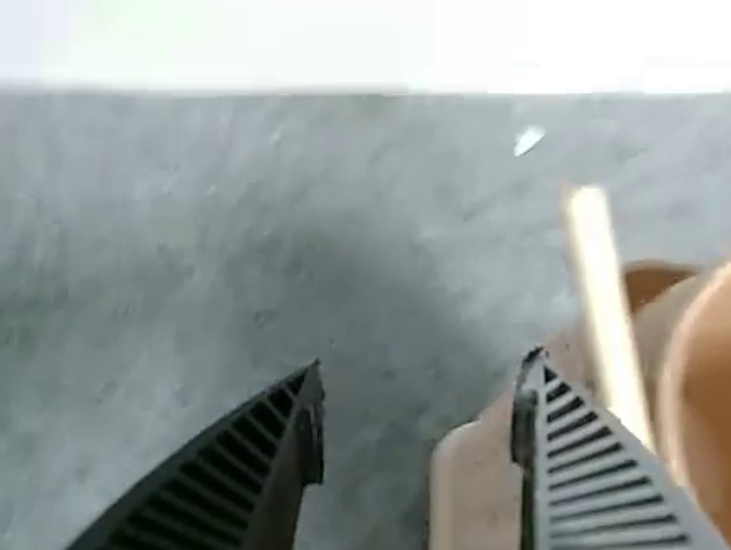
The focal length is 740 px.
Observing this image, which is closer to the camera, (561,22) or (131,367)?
(131,367)

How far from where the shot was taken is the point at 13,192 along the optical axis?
1.043ft

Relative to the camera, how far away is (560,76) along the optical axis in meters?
0.33

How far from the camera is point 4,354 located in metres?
0.30

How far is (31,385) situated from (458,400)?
170 millimetres

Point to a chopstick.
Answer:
[602,310]

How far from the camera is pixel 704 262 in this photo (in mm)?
300

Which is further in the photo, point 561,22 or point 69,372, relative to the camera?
point 561,22

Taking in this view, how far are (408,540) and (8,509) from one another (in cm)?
15.2

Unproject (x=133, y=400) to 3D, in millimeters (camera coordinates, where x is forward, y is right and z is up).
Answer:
(293, -92, -50)

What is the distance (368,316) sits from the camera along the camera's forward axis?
0.981ft

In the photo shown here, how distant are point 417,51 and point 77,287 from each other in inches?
7.15

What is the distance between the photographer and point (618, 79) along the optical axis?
1.070ft

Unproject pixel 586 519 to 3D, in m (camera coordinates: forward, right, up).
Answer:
(0.086, 0.025, -0.028)

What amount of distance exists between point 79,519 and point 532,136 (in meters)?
0.24

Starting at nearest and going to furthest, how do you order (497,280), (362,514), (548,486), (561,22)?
(548,486) < (362,514) < (497,280) < (561,22)

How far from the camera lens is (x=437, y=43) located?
0.34 meters

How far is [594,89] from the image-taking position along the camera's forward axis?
1.066ft
